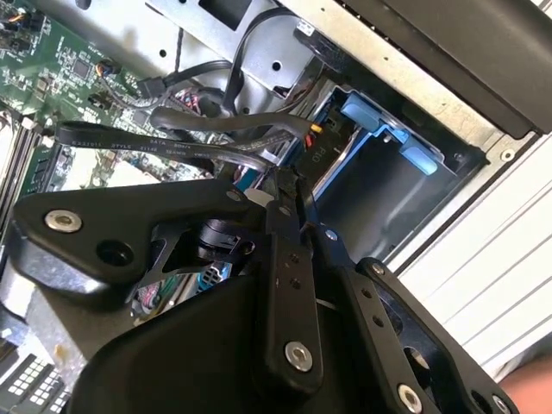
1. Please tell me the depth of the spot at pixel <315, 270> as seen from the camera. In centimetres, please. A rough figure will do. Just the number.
11
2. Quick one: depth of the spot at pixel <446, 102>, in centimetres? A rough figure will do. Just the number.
13
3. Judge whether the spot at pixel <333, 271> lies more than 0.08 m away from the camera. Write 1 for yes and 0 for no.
1
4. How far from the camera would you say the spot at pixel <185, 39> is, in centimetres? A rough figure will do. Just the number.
27
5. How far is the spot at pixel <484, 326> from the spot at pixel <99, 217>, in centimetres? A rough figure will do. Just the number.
42
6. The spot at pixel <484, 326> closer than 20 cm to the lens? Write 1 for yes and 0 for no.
0
